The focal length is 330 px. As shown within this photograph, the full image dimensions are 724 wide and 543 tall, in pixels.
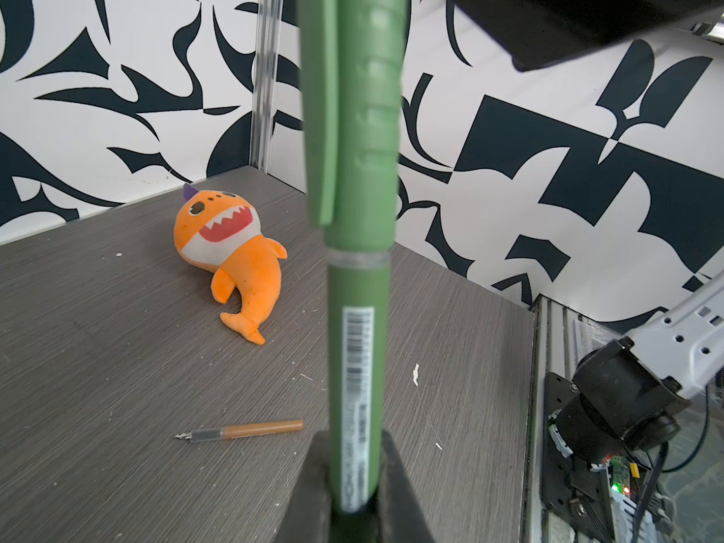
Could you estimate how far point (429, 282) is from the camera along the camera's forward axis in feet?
2.060

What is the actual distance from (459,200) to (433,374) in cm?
36.0

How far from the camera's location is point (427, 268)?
0.662 metres

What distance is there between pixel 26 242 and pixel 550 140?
0.822m

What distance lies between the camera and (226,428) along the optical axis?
1.073 ft

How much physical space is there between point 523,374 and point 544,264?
24.6 centimetres

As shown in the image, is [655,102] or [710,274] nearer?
[655,102]

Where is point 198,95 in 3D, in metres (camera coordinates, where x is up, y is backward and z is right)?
(0.330, -0.640, -0.329)

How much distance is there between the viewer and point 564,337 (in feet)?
1.981

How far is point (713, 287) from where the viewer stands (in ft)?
1.040

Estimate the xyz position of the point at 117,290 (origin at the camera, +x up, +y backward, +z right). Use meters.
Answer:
(-0.023, -0.427, -0.326)

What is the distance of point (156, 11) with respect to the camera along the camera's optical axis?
51.2 centimetres

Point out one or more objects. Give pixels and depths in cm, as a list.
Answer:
- orange shark plush (233, 253): 44.5 cm
- uncapped orange-brown pen (243, 431): 33.1 cm
- green pen cap (351, 110): 4.8 cm

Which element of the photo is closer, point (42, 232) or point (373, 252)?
point (373, 252)

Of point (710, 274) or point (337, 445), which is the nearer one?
point (337, 445)

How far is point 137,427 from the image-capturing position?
1.034ft

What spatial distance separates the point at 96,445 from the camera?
0.969ft

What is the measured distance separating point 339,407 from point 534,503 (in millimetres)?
414
